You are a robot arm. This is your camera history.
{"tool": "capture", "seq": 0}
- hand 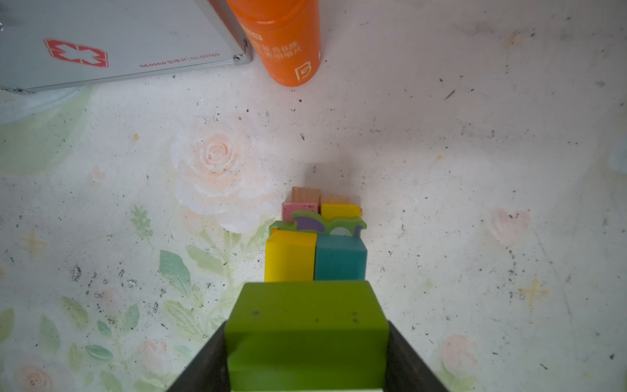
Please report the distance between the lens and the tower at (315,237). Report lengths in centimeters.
14.2
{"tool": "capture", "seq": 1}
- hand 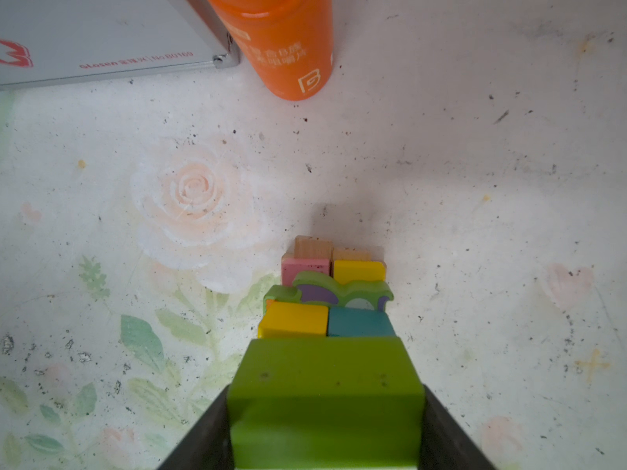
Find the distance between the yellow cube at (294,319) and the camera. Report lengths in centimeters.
12.2
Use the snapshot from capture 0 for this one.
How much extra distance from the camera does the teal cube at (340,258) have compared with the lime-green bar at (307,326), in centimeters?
4.6
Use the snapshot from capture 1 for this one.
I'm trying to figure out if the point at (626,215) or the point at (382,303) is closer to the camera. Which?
point at (382,303)
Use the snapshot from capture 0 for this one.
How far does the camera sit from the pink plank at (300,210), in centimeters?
16.7
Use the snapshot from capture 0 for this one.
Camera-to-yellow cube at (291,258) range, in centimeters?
12.9
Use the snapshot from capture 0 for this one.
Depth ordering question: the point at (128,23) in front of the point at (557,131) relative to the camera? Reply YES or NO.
YES
